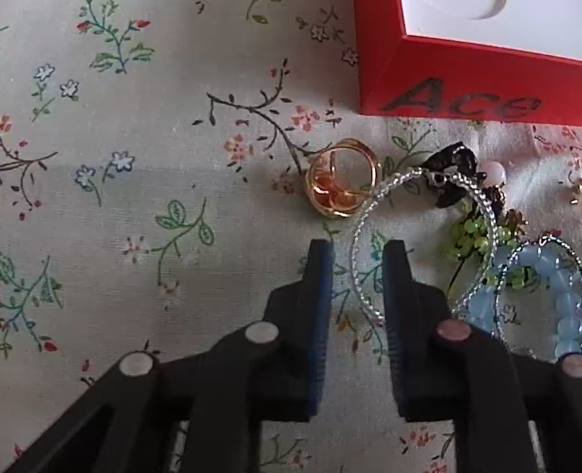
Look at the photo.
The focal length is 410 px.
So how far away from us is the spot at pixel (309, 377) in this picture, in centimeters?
It's about 7.8 centimeters away.

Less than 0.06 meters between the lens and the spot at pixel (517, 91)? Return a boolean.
false

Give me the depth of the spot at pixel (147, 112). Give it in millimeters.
Roughly 144 millimeters from the viewpoint.

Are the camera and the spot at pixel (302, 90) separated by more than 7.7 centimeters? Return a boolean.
true

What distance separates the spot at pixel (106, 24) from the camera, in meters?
Around 0.149 meters.

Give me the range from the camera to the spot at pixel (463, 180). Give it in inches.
That's 5.6 inches.

